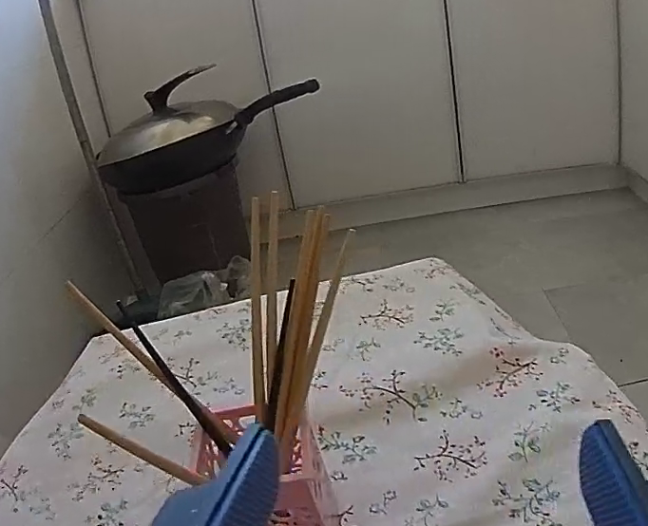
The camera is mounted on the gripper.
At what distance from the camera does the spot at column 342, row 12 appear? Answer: around 117.0 centimeters
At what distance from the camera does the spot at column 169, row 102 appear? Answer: around 123.5 centimeters
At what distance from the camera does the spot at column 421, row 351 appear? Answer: around 52.6 centimeters
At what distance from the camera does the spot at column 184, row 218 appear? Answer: around 110.1 centimeters
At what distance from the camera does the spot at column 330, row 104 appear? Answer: around 126.9 centimeters
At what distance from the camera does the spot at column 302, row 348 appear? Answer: around 35.8 centimeters
